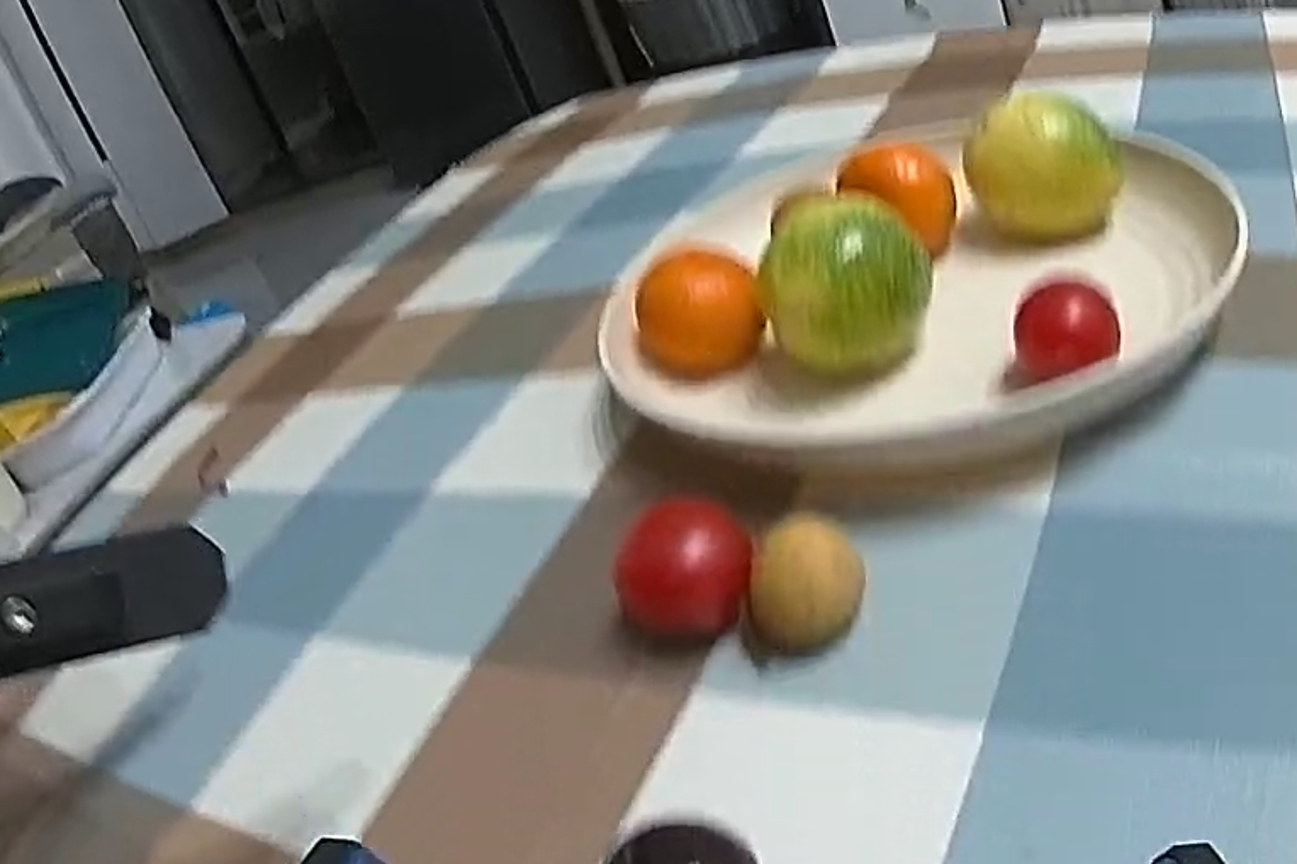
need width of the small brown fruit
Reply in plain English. Edge to edge, the small brown fruit spans 1.0 in.
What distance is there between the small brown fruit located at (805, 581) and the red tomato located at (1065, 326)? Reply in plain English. In the real scene, the small brown fruit and the red tomato are separated by 3.8 in, point to point.
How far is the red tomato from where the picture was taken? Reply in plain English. The distance between the lens and the red tomato is 9.6 in.
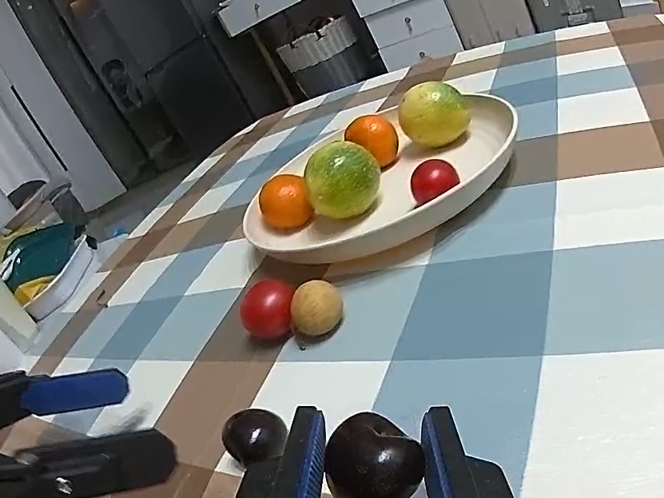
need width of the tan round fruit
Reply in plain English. Edge to edge, the tan round fruit spans 1.0 in.
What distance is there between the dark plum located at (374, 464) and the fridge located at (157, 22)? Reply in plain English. In the real scene, the dark plum and the fridge are separated by 100.8 in, point to point.
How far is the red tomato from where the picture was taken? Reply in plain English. The distance between the lens and the red tomato is 9.5 in.
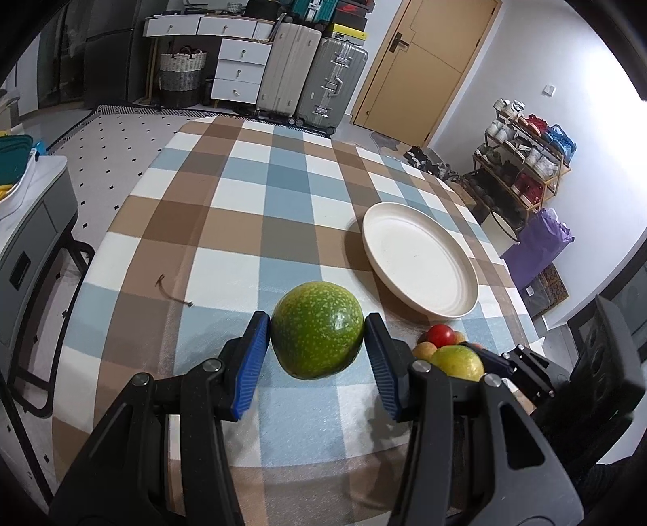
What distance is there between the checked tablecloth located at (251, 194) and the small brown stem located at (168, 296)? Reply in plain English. In the real scene, the checked tablecloth and the small brown stem are separated by 6.8 in, point to point.
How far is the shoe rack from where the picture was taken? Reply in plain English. The distance between the lens and the shoe rack is 43.2 in.
